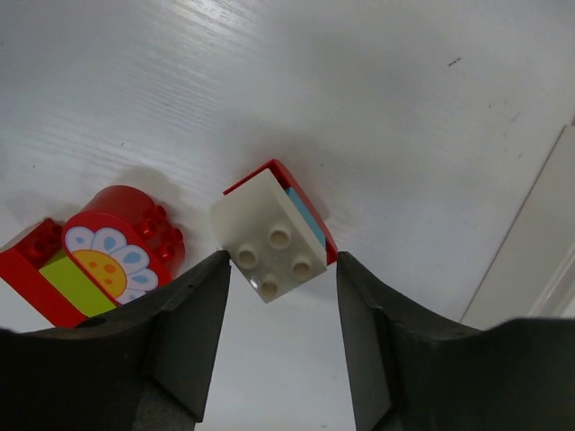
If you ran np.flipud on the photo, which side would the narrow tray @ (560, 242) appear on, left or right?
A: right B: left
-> A
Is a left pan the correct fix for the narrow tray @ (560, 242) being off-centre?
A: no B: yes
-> A
